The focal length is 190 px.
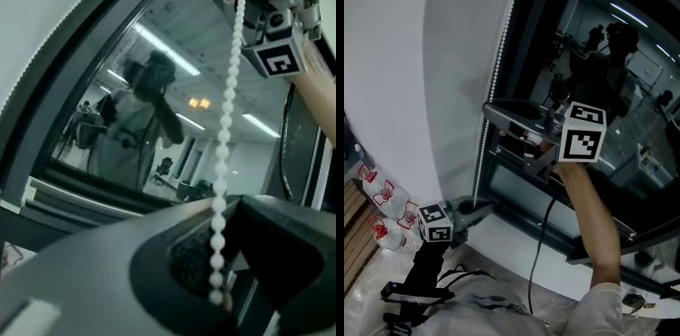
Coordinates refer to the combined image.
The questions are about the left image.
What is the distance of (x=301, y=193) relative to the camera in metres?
0.583

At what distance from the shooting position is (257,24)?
0.160 m

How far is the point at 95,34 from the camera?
9.28 inches

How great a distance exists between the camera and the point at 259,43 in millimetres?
168

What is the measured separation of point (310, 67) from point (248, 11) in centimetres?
13.0

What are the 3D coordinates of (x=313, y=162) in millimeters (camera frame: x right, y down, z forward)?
(521, 14, 571)

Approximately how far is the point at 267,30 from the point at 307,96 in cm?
13.0

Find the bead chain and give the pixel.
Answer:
(233, 76)

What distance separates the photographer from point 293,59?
157mm

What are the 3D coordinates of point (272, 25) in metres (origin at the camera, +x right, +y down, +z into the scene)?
(0.108, -0.157, 0.148)

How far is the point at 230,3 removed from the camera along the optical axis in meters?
0.147

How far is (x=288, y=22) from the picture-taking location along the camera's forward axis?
0.132 m

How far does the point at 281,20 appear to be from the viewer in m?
0.138
